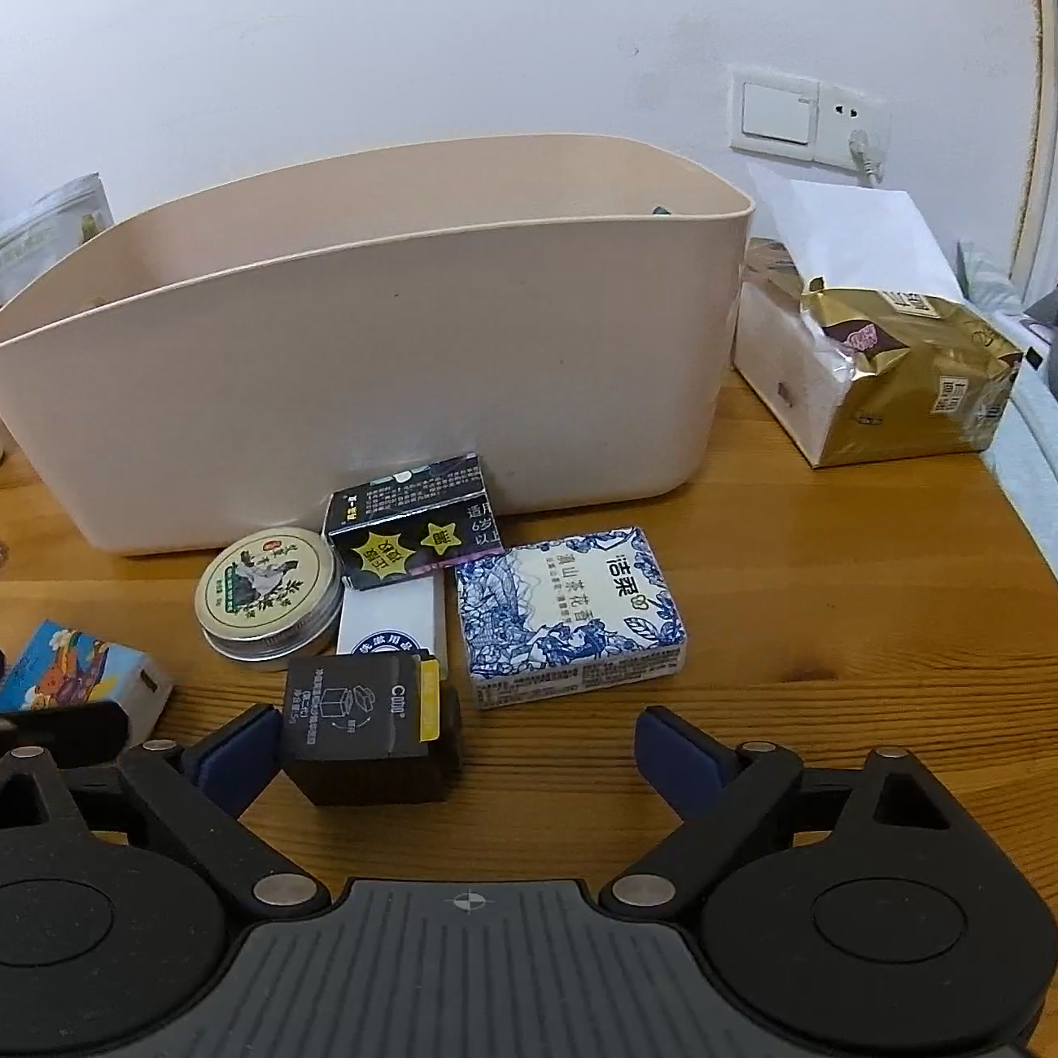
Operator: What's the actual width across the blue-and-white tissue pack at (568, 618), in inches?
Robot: approx. 2.5 in
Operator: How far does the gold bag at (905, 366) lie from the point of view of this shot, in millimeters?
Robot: approx. 193 mm
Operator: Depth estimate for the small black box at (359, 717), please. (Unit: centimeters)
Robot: approx. 14.2 cm
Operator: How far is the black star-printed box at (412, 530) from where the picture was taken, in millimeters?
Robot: approx. 180 mm
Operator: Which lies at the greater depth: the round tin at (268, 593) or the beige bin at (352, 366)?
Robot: the round tin
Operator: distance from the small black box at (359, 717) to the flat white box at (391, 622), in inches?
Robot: approx. 1.8 in
